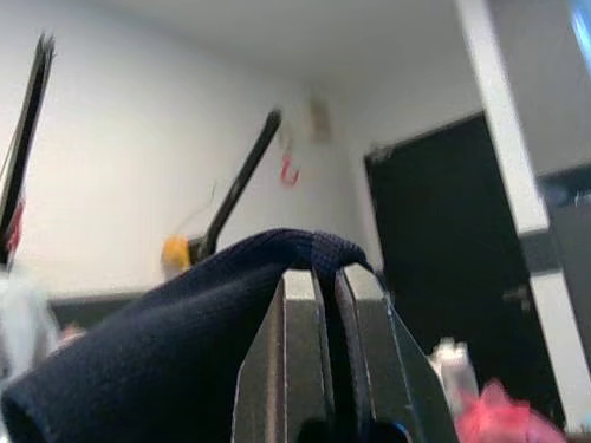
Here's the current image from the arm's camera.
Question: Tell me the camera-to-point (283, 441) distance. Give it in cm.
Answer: 6.2

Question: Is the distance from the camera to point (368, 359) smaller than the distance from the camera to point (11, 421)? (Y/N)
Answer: Y.

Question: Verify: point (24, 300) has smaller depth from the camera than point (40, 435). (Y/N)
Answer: N.

